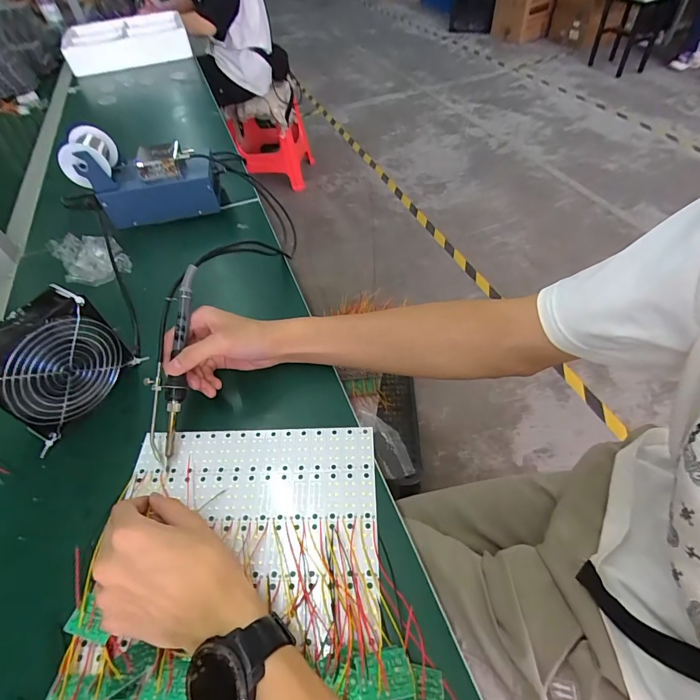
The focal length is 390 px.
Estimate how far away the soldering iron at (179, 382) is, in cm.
40.6
